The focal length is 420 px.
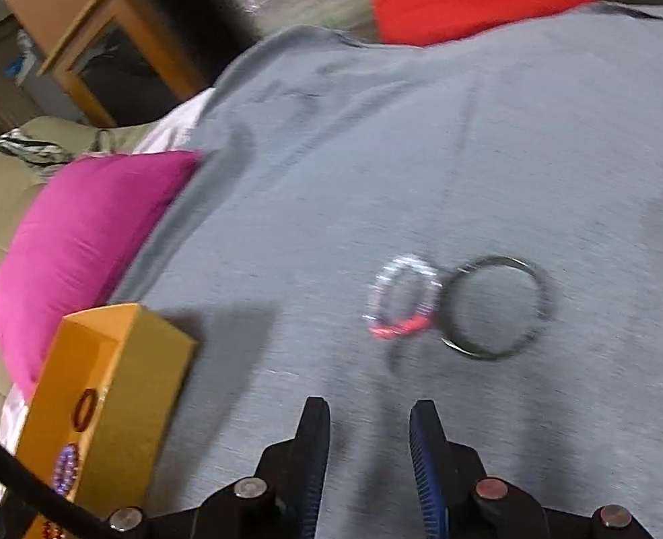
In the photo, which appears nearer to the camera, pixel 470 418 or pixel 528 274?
pixel 470 418

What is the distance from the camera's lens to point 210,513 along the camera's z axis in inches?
2.66

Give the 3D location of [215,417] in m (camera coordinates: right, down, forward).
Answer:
(-0.085, 0.104, 0.274)

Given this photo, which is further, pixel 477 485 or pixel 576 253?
pixel 576 253

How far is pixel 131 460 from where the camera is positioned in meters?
0.256

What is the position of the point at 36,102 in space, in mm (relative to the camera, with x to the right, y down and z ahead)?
(-3256, -1877, 3421)

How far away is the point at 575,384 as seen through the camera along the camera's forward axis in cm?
16.1

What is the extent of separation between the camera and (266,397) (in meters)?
0.260

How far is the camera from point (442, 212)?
0.281 metres

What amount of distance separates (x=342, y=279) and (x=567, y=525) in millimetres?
236

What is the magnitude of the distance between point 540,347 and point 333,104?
0.430m

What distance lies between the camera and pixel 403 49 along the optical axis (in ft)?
1.929

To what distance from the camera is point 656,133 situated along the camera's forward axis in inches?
8.83

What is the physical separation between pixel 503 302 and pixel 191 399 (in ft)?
0.779

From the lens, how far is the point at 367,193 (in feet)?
1.137

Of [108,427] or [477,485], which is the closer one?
[477,485]

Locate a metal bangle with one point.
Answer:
(496, 308)

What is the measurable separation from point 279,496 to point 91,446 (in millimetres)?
232
